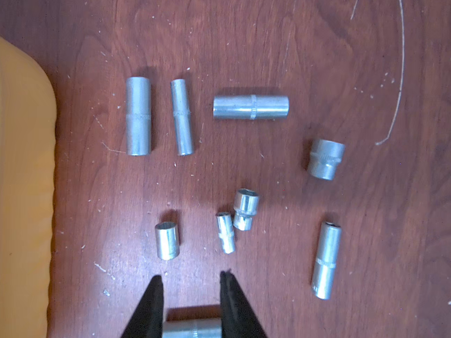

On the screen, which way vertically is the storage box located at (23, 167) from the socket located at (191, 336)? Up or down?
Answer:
up
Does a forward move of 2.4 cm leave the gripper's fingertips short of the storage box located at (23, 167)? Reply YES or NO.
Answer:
YES
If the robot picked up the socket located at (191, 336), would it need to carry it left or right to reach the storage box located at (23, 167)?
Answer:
left
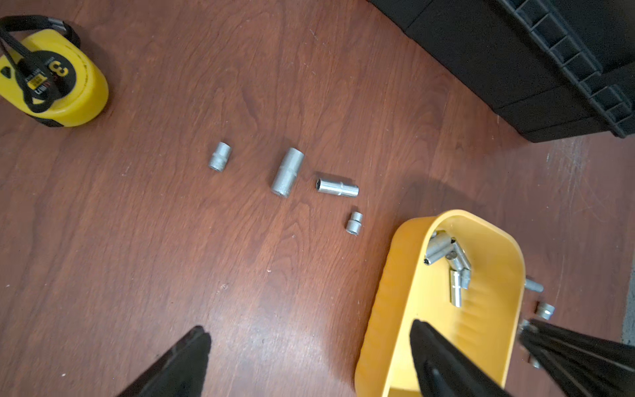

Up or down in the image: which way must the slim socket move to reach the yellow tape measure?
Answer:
up
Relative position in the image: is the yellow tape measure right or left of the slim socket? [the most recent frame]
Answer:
left
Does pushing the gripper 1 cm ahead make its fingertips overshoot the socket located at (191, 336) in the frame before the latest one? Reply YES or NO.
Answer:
NO
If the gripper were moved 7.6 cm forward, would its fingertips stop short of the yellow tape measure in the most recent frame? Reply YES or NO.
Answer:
YES
